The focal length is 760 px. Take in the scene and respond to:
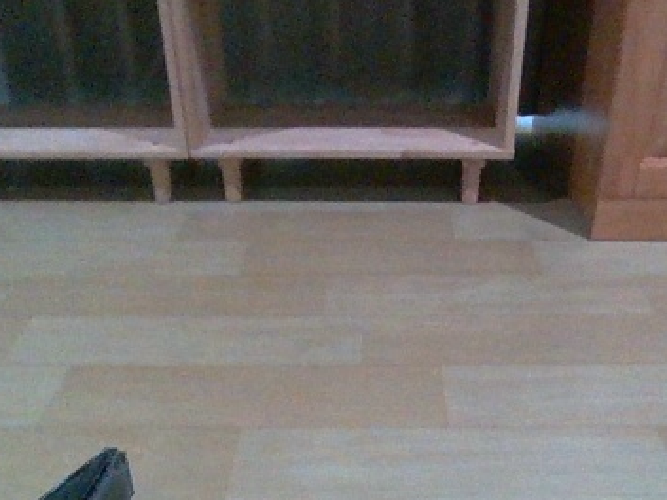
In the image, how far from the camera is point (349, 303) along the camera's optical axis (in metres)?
1.117

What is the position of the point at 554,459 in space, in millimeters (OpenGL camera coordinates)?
(249, -236, -824)

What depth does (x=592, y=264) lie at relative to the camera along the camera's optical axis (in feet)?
3.977

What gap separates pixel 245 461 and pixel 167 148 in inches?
32.07

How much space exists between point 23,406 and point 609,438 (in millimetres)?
705

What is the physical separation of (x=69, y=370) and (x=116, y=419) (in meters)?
0.130

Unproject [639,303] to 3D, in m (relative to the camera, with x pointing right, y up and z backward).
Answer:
(0.455, -0.080, -1.097)

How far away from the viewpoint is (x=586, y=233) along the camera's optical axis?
130.7 centimetres

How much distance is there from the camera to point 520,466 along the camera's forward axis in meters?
0.817

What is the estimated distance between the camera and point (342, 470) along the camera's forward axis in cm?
81.9

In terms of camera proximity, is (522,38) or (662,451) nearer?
(662,451)

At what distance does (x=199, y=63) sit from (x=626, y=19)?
2.518ft

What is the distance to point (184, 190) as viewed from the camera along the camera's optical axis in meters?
1.528

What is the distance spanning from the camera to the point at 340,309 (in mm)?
1107

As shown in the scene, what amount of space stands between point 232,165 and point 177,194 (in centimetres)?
12.4

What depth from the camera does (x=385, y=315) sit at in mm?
1089

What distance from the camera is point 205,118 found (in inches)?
59.34

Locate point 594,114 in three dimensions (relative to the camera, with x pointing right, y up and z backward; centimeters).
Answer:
(45.6, 23.6, -131.7)

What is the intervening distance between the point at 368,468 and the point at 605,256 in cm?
62.6
